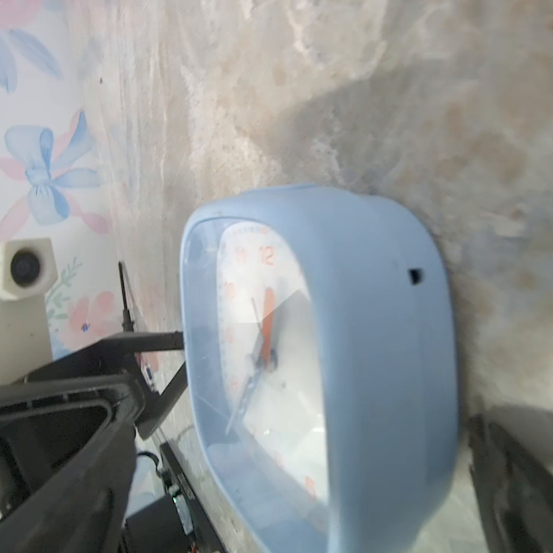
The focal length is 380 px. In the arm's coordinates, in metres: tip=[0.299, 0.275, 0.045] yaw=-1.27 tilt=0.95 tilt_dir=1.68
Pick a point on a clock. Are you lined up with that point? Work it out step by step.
Clock: at (370, 419)
Going straight down, the gripper lands at: (409, 384)
Error right in the picture ≈ 0.014 m (measured parallel to the ground, though from here the point appears left of the landing spot)
Error up in the picture ≈ 0.015 m (measured parallel to the ground, though from here the point appears below the landing spot)
Picture right, in the arm's axes = (cos(yaw), sin(yaw)) = (cos(-1.27), sin(-1.27)) = (0.296, -0.955)
Picture up, in the arm's axes = (-sin(yaw), cos(yaw)) = (0.955, 0.296)
Move = error right × picture right + error up × picture up = 0.014 × (0.296, -0.955) + 0.015 × (0.955, 0.296) = (0.018, -0.009) m
New position = tip + move = (0.299, 0.275) + (0.018, -0.009) = (0.317, 0.266) m
Distance to move = √(0.018² + (-0.009)²) = 0.02012 m
Lined up (within 0.02 m)? 0.02012 ≥ 0.02, so no
